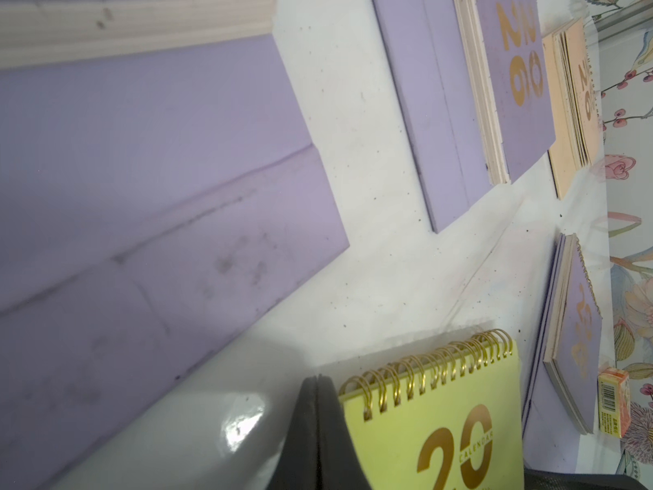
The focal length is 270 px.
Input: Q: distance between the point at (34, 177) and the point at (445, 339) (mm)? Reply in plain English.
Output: Just about 173mm.
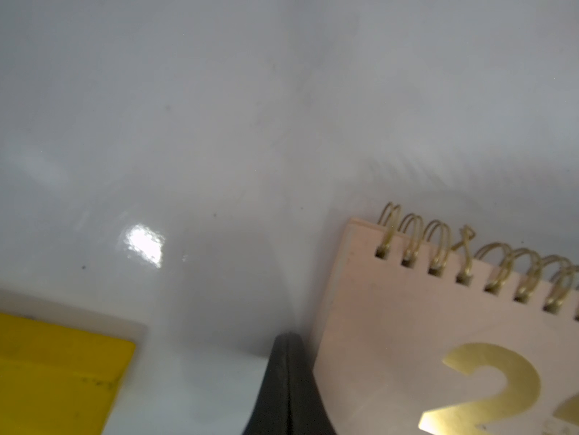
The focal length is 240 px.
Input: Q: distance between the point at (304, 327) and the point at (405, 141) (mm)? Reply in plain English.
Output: Just about 73mm.
